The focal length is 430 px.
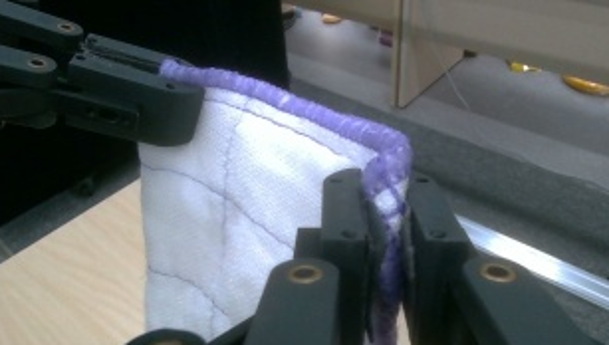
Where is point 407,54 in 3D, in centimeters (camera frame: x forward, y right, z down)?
(166.7, 40.6, -46.2)

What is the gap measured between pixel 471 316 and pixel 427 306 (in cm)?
1.3

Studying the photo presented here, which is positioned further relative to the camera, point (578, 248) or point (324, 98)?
point (324, 98)

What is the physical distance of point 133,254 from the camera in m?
0.51

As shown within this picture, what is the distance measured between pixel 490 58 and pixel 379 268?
7.342 ft

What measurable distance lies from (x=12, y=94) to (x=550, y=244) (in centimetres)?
135.0

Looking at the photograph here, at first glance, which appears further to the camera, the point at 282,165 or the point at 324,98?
the point at 324,98

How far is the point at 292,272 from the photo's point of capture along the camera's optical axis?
69mm

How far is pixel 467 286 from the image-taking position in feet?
0.21

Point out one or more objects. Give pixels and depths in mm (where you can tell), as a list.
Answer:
- purple hem [389,169]
- cloth [233,205]: 134 mm

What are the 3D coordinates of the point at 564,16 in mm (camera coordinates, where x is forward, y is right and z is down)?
(1214, 765, -459)

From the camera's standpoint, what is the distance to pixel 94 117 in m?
0.15

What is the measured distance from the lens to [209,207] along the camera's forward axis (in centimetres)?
14.0

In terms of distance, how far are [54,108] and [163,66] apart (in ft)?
0.12

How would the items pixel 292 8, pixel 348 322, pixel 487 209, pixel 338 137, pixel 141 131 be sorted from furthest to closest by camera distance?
pixel 292 8 → pixel 487 209 → pixel 141 131 → pixel 338 137 → pixel 348 322

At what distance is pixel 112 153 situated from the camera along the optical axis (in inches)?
61.36

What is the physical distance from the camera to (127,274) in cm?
49.4

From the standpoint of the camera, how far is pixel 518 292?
61mm
